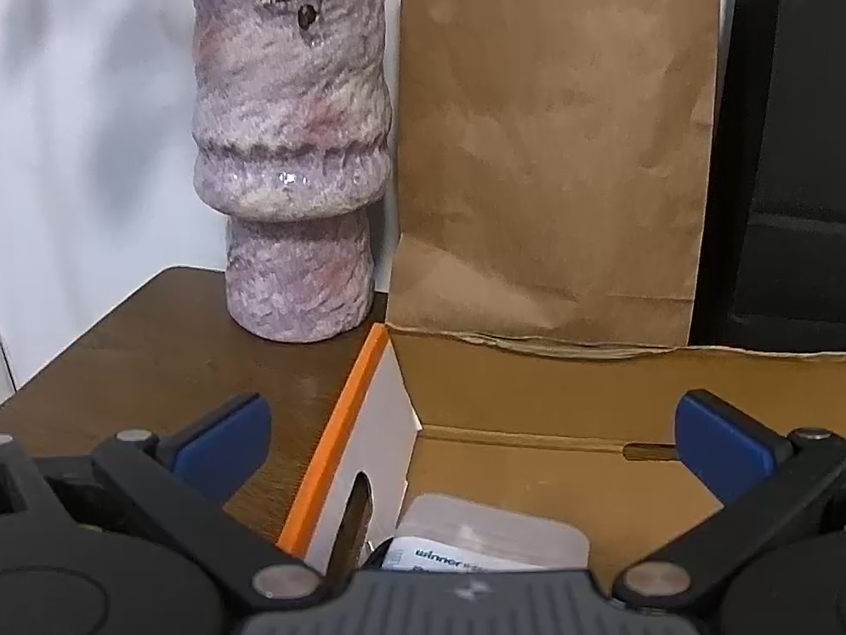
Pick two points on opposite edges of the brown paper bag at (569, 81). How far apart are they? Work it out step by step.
Real size ≈ 20.9 cm
Edges: (400, 72), (714, 90)
Size in pixels = √((714 - 400)² + (90 - 72)²) = 315 px
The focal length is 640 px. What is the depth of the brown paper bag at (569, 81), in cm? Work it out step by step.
Distance = focal length · real size / size in pixels = 640 · 20.9 / 315 = 42.5 cm
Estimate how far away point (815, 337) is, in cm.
36.0
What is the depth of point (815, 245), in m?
0.342
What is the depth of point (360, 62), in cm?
37.4
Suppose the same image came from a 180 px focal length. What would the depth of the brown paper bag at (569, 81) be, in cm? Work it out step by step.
Distance = focal length · real size / size in pixels = 180 · 20.9 / 315 = 11.9 cm
